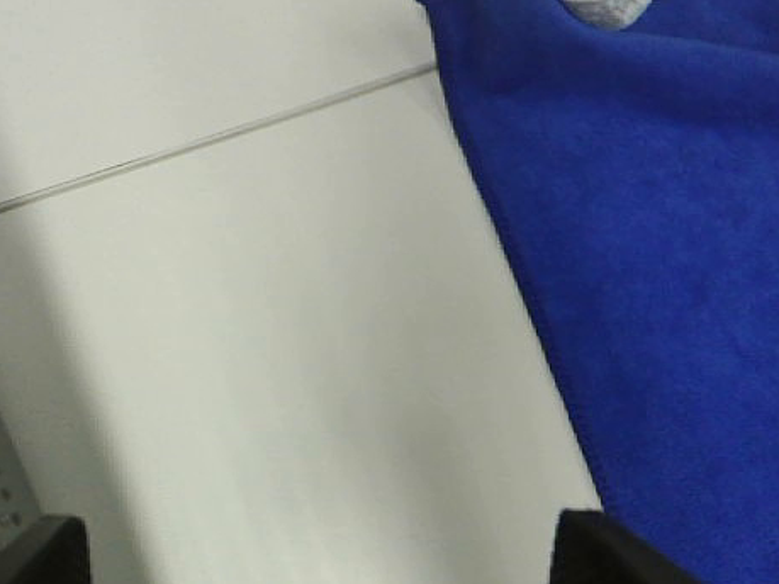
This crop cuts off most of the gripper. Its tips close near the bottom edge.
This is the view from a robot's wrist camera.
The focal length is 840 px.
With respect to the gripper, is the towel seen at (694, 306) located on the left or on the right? I'd say right.
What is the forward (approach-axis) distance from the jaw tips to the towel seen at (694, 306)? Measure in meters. Approx. 0.221 meters.
